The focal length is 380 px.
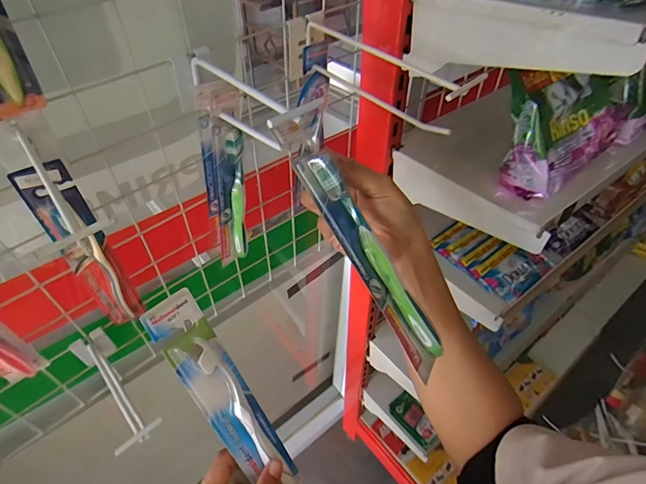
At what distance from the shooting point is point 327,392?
1485 millimetres

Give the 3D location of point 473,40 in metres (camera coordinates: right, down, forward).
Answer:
(0.146, -0.198, 0.384)

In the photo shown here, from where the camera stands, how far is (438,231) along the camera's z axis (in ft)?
2.056

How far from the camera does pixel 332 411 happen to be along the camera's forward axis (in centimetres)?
142.6

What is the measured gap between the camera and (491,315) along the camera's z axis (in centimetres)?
54.2

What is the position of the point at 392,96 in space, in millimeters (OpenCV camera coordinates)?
(86, -184, 488)

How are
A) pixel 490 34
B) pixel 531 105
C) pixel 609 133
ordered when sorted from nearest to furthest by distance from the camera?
1. pixel 490 34
2. pixel 531 105
3. pixel 609 133

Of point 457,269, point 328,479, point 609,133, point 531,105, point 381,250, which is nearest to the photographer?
point 381,250

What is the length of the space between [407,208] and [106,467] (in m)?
1.516

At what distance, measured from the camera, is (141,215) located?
43.3 centimetres

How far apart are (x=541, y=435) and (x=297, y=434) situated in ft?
4.180

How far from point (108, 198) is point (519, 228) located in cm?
45.6

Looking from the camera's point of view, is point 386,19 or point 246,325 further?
point 246,325

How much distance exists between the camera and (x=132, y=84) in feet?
1.086

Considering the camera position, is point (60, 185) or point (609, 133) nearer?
point (60, 185)

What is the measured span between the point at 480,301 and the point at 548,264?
0.134 metres

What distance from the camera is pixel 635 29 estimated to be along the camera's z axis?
0.286 meters

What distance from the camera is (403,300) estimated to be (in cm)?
30.3

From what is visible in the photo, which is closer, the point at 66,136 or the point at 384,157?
the point at 66,136

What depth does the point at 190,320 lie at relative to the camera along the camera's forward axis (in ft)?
0.949

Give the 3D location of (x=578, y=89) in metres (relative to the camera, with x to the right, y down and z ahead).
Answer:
(0.283, -0.171, 0.445)

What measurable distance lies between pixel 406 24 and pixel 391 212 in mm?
252

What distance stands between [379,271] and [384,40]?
30.1cm
